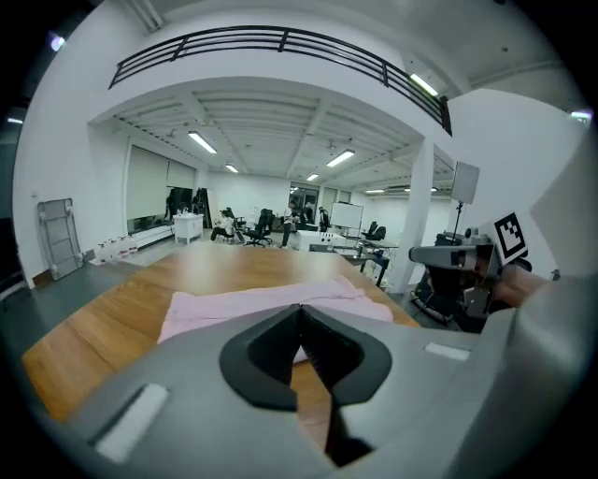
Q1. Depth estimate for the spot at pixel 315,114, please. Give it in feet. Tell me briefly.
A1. 5.7 feet.

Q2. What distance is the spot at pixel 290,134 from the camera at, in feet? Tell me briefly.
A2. The camera is 8.6 feet from the spot at pixel 290,134.

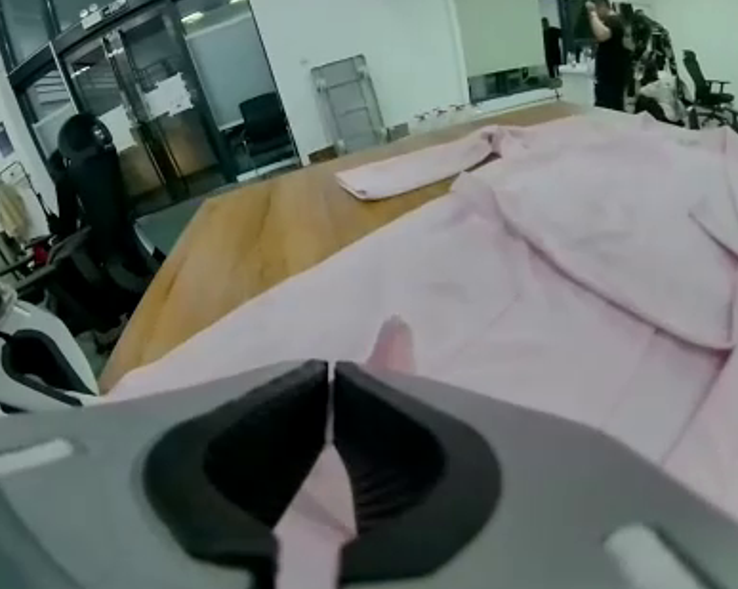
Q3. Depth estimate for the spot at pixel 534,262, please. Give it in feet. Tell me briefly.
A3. 0.8 feet.

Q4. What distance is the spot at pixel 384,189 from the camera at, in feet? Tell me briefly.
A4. The camera is 1.3 feet from the spot at pixel 384,189.

